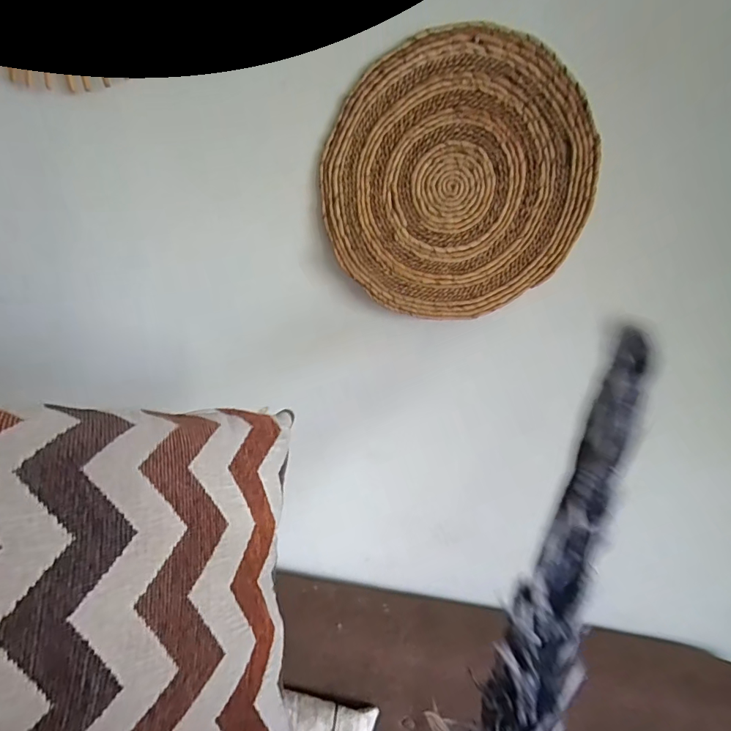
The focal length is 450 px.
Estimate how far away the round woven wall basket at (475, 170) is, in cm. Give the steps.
Edge pixels: (464, 22), (464, 319)
Physical size ~ 41.2 cm
Size in the image = 319 - 22 = 297 px
Distance from the camera = focal length * physical size / size in the image = 450 * 41.2 / 297 = 62.4 cm
